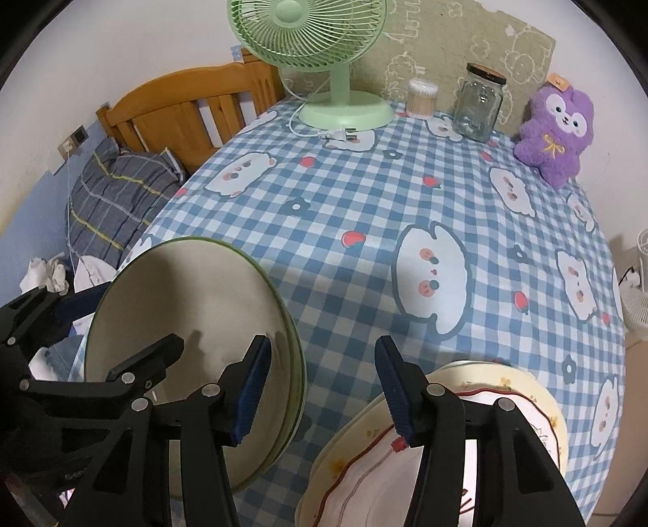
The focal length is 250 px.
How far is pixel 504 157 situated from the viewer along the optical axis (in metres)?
0.312

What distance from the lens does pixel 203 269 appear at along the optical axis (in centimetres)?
12.7

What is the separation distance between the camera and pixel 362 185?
276mm

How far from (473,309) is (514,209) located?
18.0 cm

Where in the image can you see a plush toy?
(555, 130)

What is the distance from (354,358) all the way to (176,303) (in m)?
0.133

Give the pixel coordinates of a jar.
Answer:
(480, 106)

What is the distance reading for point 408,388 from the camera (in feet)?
0.253

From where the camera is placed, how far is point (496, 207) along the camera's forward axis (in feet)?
0.818

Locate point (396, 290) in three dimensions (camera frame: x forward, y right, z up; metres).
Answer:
(0.207, 0.064, -0.010)

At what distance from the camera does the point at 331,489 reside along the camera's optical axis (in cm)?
9.5

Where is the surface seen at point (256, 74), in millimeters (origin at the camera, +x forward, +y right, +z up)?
(404, -146, 456)

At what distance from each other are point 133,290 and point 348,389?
0.160 metres

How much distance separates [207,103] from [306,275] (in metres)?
0.643

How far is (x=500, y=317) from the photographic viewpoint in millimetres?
186

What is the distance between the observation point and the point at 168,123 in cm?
60.3

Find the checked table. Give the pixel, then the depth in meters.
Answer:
(405, 211), 0.253 meters

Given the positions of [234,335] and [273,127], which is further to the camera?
[273,127]

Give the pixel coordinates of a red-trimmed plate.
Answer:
(539, 401)

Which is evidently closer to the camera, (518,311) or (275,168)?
(518,311)

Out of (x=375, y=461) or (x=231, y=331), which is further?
(x=231, y=331)

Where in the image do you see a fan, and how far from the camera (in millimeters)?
(344,110), 349 millimeters
